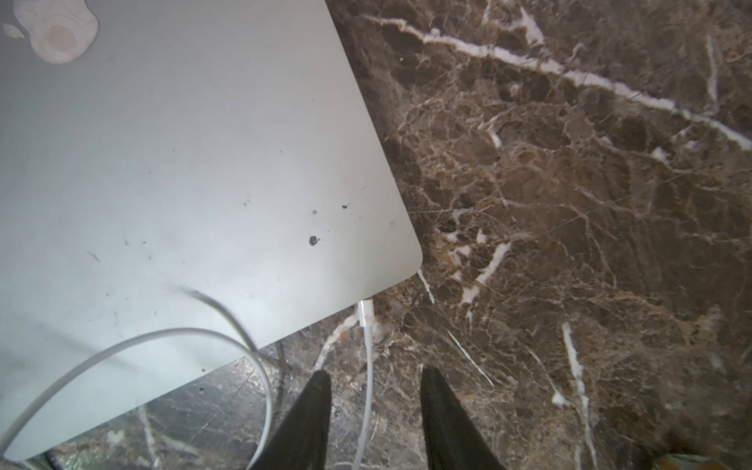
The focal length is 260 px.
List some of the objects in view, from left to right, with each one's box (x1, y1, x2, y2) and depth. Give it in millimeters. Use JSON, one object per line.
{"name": "silver laptop", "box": [0, 0, 421, 460], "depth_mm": 116}
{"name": "white charging cable", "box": [352, 299, 375, 470], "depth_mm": 140}

